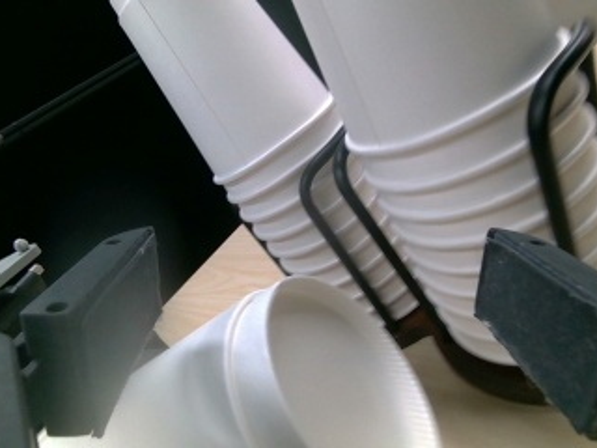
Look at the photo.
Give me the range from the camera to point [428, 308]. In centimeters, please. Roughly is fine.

21 centimeters

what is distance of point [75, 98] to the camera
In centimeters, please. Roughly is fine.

111 centimeters

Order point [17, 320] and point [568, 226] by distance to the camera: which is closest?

point [568, 226]

